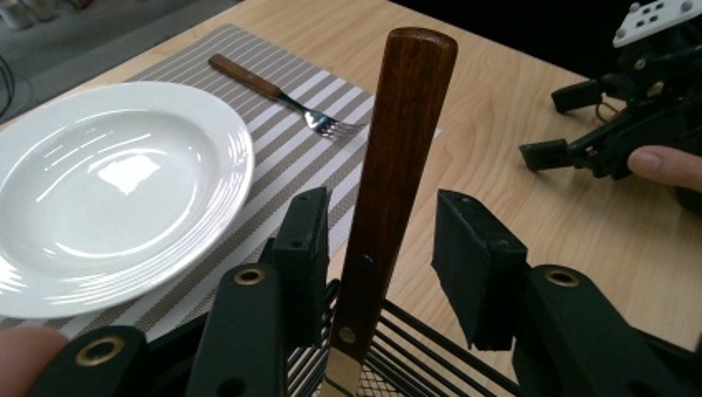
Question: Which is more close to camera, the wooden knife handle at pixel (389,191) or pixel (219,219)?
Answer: the wooden knife handle at pixel (389,191)

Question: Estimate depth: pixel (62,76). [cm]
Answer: 140.8 cm

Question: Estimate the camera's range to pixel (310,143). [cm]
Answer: 33.3 cm

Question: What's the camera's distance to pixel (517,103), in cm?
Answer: 38.1 cm

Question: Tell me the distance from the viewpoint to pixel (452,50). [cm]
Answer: 6.6 cm

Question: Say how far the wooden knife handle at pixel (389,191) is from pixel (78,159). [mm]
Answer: 318 mm

